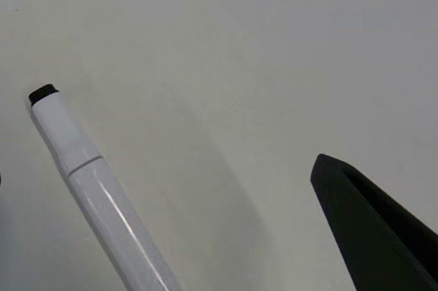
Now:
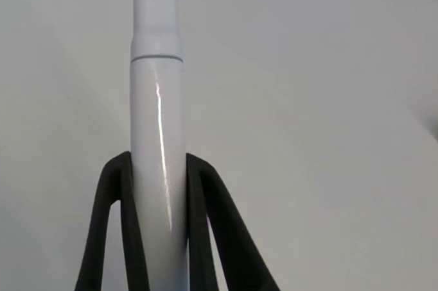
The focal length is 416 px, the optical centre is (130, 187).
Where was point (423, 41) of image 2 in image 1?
out of view
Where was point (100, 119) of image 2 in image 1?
[251, 46]
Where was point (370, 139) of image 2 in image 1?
out of view
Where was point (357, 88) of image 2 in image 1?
out of view
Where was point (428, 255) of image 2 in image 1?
out of view
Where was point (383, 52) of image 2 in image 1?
out of view
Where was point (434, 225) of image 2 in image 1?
out of view
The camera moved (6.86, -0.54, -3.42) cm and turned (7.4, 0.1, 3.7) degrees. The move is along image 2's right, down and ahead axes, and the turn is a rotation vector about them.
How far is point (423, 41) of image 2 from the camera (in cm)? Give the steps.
Match in image 1: out of view, so can't triangulate
Estimated depth ≈ 26.3 cm
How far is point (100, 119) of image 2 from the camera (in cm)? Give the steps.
Match in image 1: (251, 46)
Lens distortion: small
Without the rotation = (251, 46) rotated by (-7.4, -0.1, -3.7) degrees = (239, 97)
Parallax in x = 239 − 100 = 139 px
Pixels from centre = 239 − 130 = 109 px
Depth = (focal length × move right − pixels from centre × move ahead) / parallax = (416 × 6.86 − 109 × (-3.42)) / 139 = (2853.76 − (-372.78)) / 139 = 3226.54 / 139 = 23.2 cm
